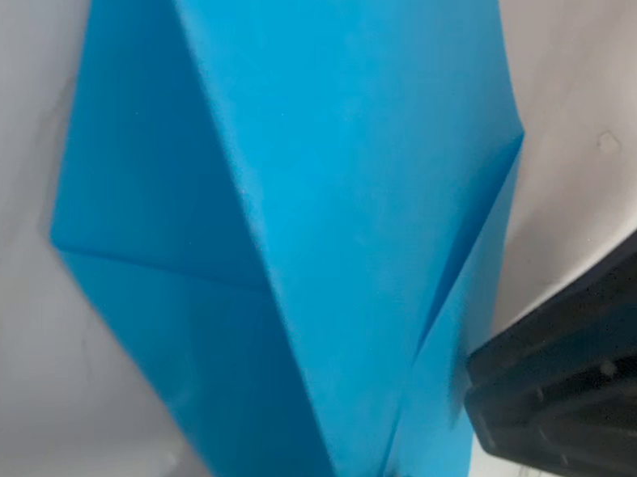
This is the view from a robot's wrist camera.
What's the range from the camera to the surface at (x=25, y=171)? Reply in plain English.
Answer:
Roughly 86 mm from the viewpoint.
Distance of the surface at (x=511, y=354) from the lens? Reply in plain English.
Answer:
The depth is 111 mm.
Please tell me the depth of the surface at (x=325, y=474) as seen from the camera. Reply in plain English.
Answer:
I'd say 104 mm.
From the camera, how far is the surface at (x=45, y=86)? Reply in plain English.
Answer:
The surface at (x=45, y=86) sits about 85 mm away.
Is the surface at (x=524, y=456) or is the surface at (x=7, y=391) the farther one from the camera? Reply in plain English.
Answer:
That would be the surface at (x=524, y=456).
Measure the surface at (x=524, y=456) to the surface at (x=25, y=171), straight line. Reply in plain English.
Answer:
It's about 105 mm.
Please report the distance between the lens and the surface at (x=554, y=379). Reply in plain English.
Answer:
About 99 mm from the camera.
